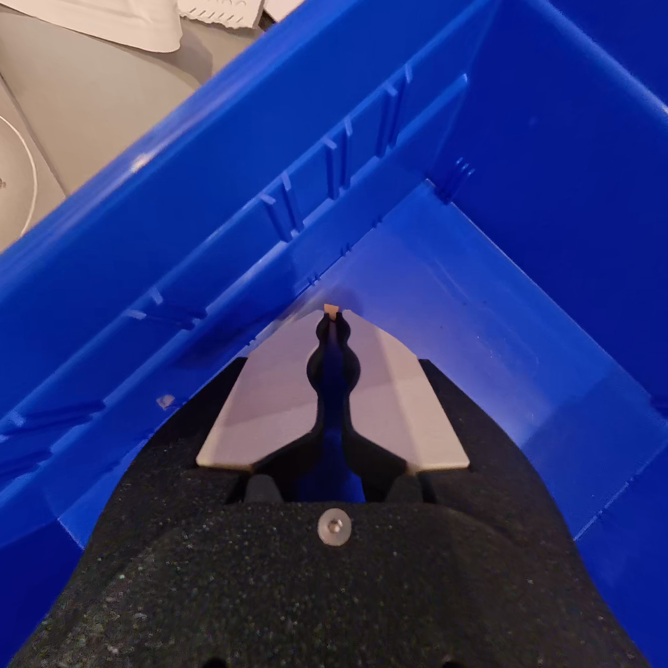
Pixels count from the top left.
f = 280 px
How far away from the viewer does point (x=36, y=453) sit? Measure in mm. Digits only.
90
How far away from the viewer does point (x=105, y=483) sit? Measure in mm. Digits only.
142
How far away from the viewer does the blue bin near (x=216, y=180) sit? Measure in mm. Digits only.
62
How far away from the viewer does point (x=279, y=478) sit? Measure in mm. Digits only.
69
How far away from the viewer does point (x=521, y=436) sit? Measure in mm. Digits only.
142
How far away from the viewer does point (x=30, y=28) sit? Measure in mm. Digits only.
164
